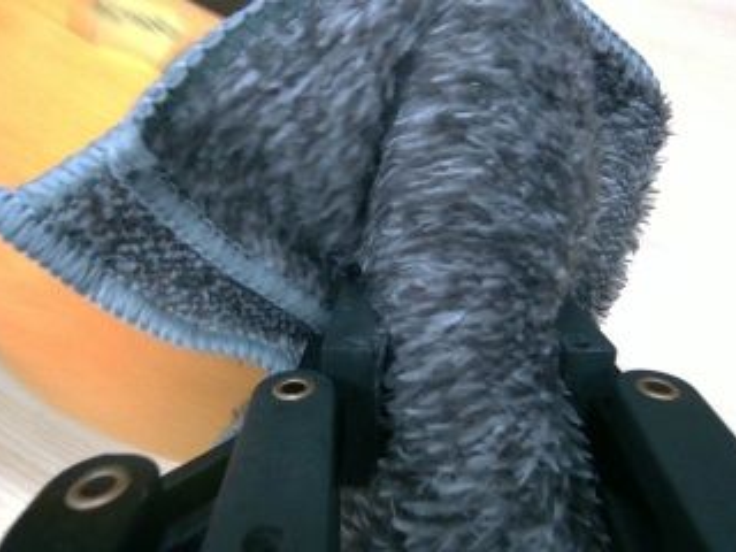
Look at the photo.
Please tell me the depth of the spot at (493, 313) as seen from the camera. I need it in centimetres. 7.3 centimetres
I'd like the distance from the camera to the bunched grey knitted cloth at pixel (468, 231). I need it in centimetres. 7.8 centimetres
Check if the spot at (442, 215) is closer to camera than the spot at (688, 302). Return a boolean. True
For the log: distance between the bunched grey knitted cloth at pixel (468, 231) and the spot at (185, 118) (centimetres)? 5.3 centimetres
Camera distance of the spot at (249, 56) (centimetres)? 8.9 centimetres
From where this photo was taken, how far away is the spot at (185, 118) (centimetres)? 8.9 centimetres
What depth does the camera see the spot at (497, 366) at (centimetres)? 7.1 centimetres
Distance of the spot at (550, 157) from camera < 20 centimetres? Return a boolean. True
